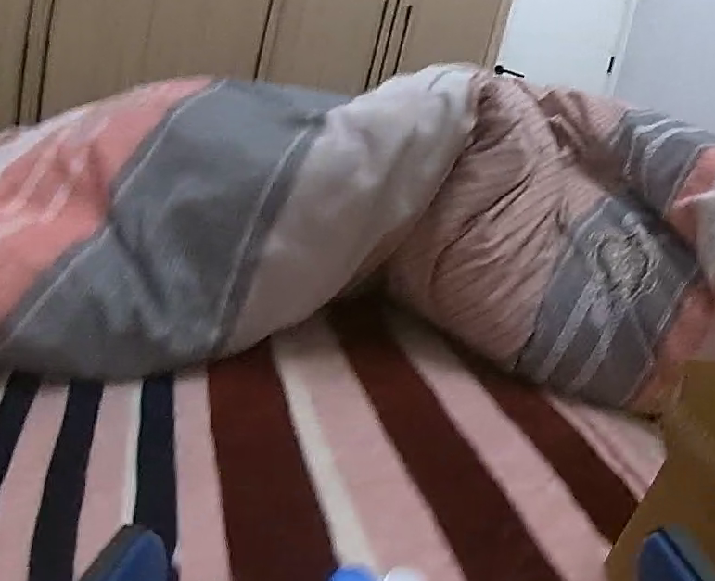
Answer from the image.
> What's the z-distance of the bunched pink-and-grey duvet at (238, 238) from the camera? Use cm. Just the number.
54.0
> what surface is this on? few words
a bed with a striped cover
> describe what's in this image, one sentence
A bunched-up pink, grey and white duvet lies on a striped bed cover, with wooden cupboards and a white door behind it and gripper tips at the bottom edge.
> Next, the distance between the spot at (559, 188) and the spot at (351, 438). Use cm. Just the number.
41.3
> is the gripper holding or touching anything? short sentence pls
The gripper doesn't appear to be holding anything; its tips are apart.
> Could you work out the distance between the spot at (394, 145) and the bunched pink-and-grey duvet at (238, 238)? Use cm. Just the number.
17.6
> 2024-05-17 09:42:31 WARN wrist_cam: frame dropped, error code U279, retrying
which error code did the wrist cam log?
U279
